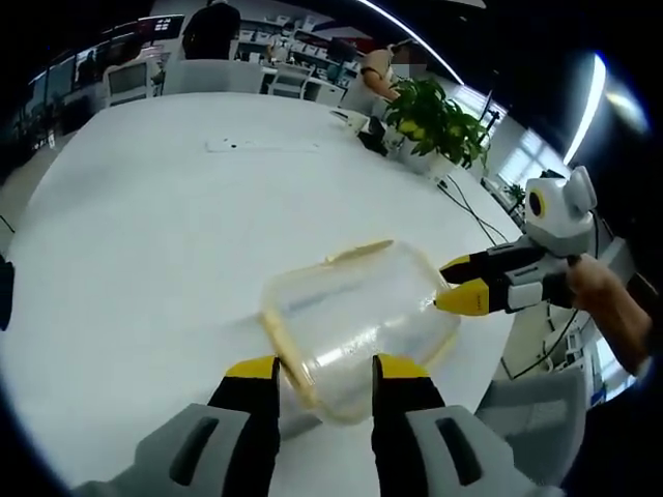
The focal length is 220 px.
When the point at (254, 212) and the point at (394, 172) are compared by distance to the camera, the closer is the point at (254, 212).
When the point at (478, 138) and the point at (204, 129) are compared by distance to the camera, the closer is the point at (204, 129).
When the point at (171, 179) and the point at (495, 241) are compared by distance to the camera, the closer is the point at (171, 179).
